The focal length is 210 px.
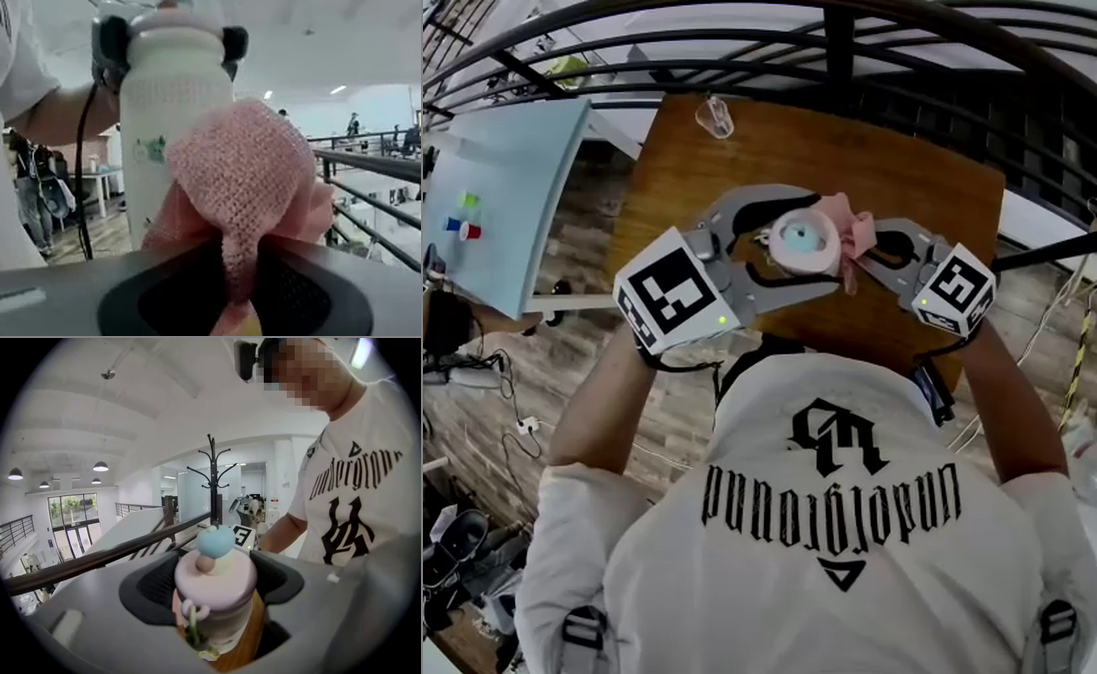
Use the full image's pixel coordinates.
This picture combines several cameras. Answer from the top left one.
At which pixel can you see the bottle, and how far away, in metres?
[171, 95], 0.119 metres

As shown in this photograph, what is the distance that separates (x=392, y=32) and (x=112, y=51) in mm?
5596

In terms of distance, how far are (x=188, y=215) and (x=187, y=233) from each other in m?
0.011

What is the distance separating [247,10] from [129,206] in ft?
13.619

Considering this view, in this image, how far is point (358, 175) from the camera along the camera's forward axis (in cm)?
393.1

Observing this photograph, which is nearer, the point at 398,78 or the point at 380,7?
the point at 380,7

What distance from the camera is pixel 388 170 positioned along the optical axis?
69.6 centimetres

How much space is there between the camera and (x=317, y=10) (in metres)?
2.989

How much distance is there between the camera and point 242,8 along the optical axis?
3075mm

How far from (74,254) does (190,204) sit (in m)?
2.965

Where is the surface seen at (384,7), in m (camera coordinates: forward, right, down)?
(2.495, 3.287, -2.987)

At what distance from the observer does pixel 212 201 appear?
0.320 feet

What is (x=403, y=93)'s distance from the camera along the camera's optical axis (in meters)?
3.791

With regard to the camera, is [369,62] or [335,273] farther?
[369,62]

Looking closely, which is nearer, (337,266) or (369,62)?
(337,266)

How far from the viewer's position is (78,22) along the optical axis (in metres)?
2.311

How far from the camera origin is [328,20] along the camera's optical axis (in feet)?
10.649

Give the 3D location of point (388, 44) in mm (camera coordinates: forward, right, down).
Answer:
(3110, 3836, -2576)

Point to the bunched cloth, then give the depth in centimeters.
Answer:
[237, 176], 9.5 centimeters
